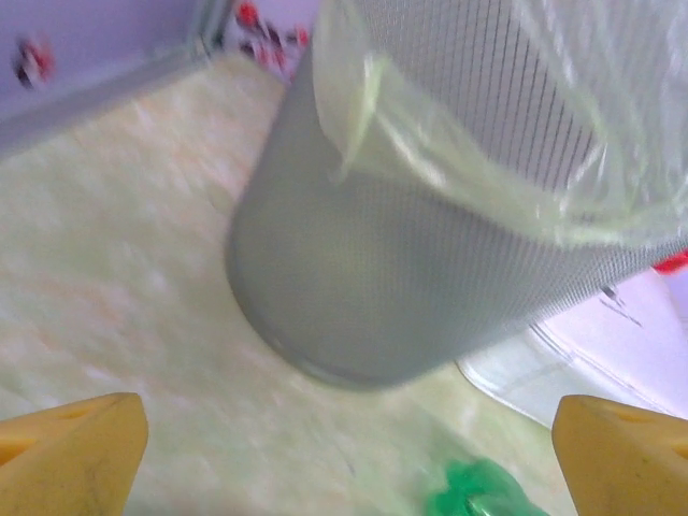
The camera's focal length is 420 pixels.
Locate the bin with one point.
[409, 270]
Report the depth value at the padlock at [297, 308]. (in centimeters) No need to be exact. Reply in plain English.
There isn't a padlock in this view.
